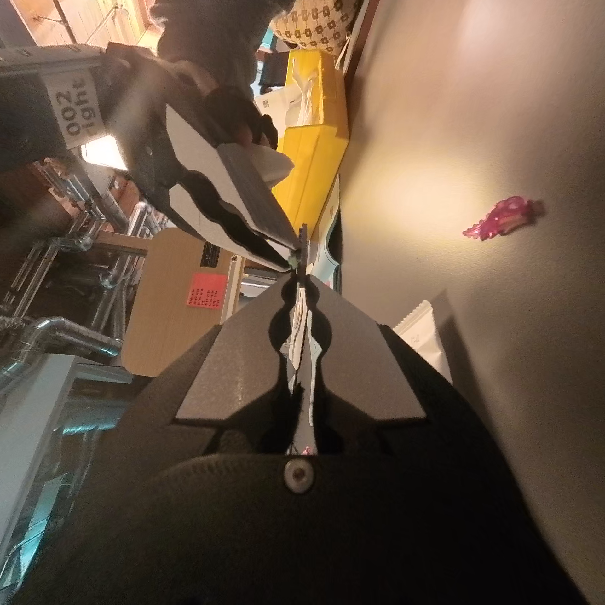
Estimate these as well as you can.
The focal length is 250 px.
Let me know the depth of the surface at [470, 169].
Close to 138 millimetres.
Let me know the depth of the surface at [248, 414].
Close to 65 millimetres.
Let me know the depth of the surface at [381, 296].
Close to 215 millimetres.
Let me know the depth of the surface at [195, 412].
Close to 65 millimetres.
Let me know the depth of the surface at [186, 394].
Close to 70 millimetres.
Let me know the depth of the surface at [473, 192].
Close to 133 millimetres.
